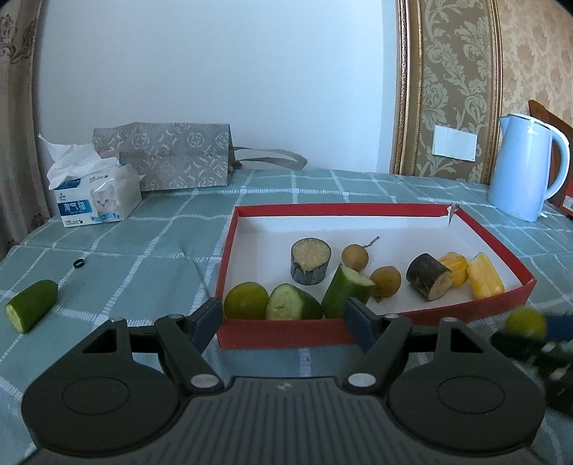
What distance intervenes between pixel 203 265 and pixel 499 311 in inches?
12.05

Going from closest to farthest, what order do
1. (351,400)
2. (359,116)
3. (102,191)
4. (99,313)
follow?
1. (351,400)
2. (99,313)
3. (102,191)
4. (359,116)

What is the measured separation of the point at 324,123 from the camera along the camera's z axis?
71.6cm

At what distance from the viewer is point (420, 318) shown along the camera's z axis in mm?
170

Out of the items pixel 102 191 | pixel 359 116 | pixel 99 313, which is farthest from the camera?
pixel 359 116

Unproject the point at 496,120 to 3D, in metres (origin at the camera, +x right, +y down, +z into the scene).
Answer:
(0.684, -0.380, 0.597)

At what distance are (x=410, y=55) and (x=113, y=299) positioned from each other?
2.644ft

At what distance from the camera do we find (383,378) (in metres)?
0.060

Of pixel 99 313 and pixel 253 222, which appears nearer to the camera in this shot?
pixel 99 313

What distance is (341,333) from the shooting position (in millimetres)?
173

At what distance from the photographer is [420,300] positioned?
221 mm

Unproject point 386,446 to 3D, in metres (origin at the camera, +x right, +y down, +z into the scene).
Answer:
(0.020, 0.040, 0.037)

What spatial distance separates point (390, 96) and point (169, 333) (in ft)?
2.515

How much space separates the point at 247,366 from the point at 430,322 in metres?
0.137

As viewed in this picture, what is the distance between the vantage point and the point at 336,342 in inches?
7.13

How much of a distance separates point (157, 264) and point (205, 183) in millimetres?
234

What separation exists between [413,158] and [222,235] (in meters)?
0.599

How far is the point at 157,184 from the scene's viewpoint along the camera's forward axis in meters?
0.449

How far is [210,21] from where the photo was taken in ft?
1.827

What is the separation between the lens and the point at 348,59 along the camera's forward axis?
0.627 m

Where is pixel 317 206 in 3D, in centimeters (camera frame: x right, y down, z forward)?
(4.2, -3.9, 33.3)

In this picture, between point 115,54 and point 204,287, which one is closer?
point 204,287

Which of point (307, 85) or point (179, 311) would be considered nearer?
point (179, 311)
